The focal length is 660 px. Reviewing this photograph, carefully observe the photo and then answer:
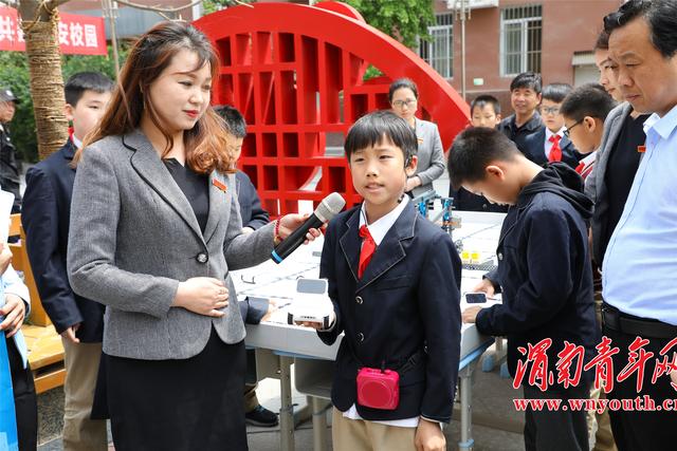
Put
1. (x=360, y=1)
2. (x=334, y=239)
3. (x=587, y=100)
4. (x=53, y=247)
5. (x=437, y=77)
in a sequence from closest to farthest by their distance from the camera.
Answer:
(x=334, y=239) < (x=53, y=247) < (x=587, y=100) < (x=437, y=77) < (x=360, y=1)

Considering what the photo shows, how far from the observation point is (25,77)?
18.0 meters

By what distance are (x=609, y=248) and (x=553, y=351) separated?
0.54 metres

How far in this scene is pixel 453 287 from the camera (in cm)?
188

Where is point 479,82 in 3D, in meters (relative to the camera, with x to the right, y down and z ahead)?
(3.83, -3.87, 17.81)

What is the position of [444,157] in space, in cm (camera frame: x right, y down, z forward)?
(78, -50, 482)

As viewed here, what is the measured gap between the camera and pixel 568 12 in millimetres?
16438

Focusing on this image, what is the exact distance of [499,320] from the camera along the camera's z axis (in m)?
2.25

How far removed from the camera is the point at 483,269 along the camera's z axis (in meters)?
3.13

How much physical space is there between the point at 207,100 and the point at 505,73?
1699 centimetres

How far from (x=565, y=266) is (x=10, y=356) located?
1.81 metres

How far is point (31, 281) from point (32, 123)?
57.3 feet

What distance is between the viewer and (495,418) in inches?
141

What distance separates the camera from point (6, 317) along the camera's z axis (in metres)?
2.08

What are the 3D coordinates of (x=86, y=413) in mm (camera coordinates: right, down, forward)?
(-999, 746, 2602)

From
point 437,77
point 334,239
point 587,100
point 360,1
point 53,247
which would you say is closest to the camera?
point 334,239

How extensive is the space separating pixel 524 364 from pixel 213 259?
1172 millimetres

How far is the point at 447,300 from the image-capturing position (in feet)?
6.10

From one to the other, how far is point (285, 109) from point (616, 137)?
3027 mm

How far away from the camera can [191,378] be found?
1.85 metres

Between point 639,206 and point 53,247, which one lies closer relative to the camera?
point 639,206

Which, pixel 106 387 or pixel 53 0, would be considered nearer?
pixel 106 387

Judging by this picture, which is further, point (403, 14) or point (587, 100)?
point (403, 14)
